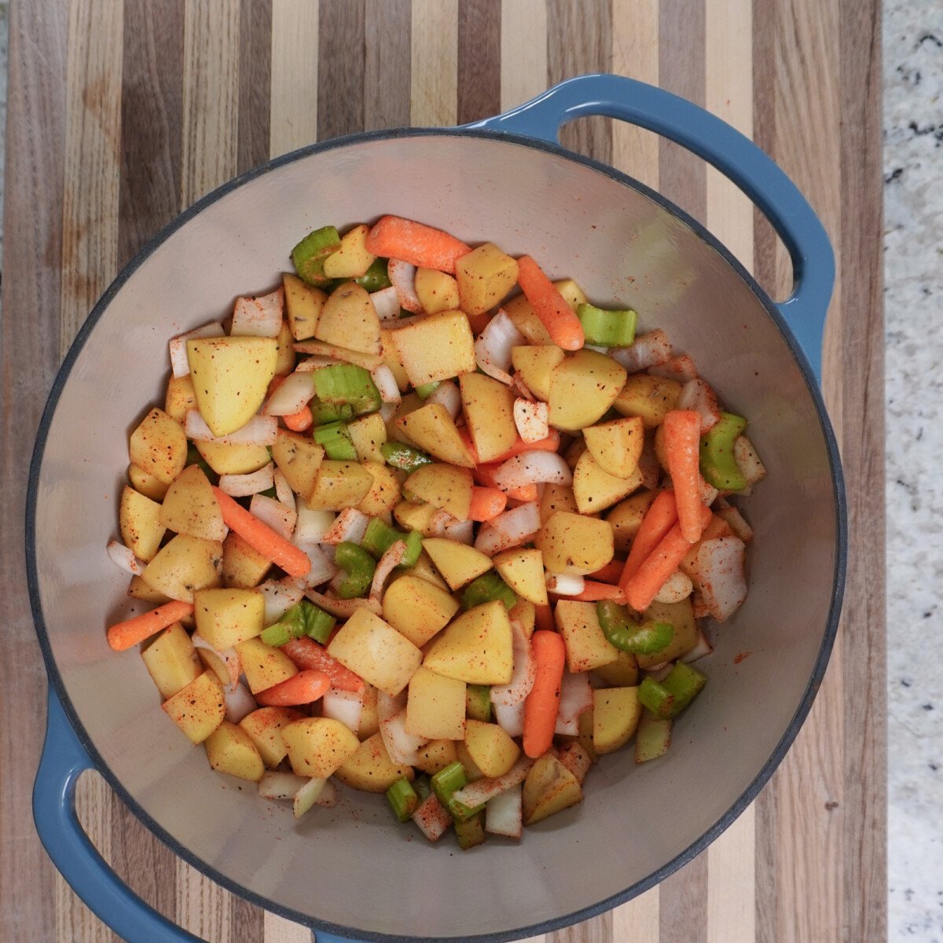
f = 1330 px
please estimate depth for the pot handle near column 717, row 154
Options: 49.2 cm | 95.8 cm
49.2 cm
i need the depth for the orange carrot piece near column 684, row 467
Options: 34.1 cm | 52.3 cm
52.3 cm
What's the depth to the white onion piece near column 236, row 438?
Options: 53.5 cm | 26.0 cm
53.5 cm
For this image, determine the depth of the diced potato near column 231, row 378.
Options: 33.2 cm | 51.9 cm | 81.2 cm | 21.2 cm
51.9 cm
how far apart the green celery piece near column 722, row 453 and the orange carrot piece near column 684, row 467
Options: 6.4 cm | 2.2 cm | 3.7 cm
2.2 cm
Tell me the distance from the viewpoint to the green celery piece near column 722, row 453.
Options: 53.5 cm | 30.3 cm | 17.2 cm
53.5 cm
